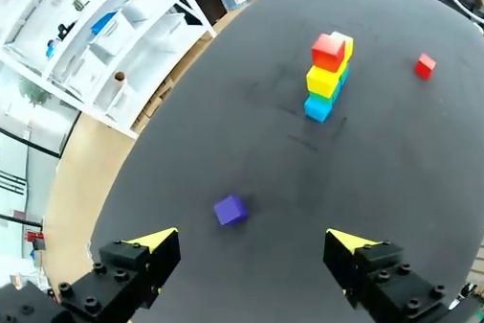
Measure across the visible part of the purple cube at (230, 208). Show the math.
Actual size ≈ 3.5 cm
Opposite edges: (226, 197), (235, 223)
Apparent size = √((235 - 226)² + (223 - 197)²) = 28 px
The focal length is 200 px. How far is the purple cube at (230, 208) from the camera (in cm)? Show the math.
Depth = focal length × actual size / apparent size = 200 × 3.5 / 28 = 25.0 cm
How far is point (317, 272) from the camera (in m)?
0.223
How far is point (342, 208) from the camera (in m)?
0.238
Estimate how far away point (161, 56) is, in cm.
147.7
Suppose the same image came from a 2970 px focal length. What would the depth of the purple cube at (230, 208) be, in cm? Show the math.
Depth = focal length × actual size / apparent size = 2970 × 3.5 / 28 = 371.2 cm
